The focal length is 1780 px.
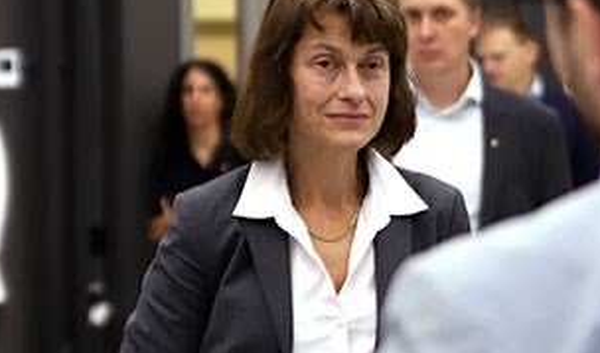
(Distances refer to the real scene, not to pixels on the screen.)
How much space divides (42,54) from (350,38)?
12.8 ft

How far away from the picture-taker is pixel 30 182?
22.0 ft

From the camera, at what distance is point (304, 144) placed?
114 inches

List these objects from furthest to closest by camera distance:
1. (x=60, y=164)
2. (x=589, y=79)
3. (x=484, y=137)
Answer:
(x=60, y=164)
(x=484, y=137)
(x=589, y=79)

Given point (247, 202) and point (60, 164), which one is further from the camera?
point (60, 164)

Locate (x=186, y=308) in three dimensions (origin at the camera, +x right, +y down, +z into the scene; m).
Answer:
(-0.17, 0.20, 2.69)

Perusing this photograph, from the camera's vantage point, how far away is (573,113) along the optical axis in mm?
5801

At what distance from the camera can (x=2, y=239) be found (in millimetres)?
6633

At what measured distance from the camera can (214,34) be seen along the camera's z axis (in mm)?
7496

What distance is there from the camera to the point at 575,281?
3.85 ft

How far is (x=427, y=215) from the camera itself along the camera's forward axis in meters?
2.81

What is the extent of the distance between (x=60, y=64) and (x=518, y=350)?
562 cm

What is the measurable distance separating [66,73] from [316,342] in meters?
4.16

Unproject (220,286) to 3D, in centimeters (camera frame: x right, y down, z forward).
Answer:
(-12, 17, 269)

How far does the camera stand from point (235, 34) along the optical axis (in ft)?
24.9

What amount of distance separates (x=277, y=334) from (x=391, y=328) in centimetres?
144

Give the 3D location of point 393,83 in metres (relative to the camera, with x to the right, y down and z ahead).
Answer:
(0.16, -0.16, 3.00)

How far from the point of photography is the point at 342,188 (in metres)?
2.86

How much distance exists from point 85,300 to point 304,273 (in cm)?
391

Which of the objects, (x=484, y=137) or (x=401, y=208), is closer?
(x=401, y=208)

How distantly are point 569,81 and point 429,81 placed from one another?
3.31 metres

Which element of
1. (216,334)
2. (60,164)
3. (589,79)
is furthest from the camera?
(60,164)

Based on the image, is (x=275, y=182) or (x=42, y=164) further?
(x=42, y=164)
